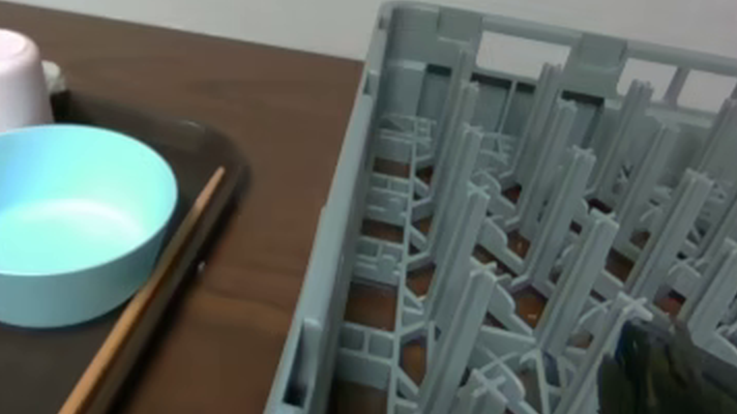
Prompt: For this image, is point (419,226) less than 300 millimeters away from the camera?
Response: no

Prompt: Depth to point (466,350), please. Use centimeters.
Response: Estimated at 27.2 centimeters.

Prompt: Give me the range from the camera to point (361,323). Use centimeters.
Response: Depth: 33.8 centimeters.

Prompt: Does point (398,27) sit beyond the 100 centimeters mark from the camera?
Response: no

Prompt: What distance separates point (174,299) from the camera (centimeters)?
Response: Its depth is about 32.5 centimeters.

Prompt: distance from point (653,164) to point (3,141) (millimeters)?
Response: It comes to 363 millimeters.

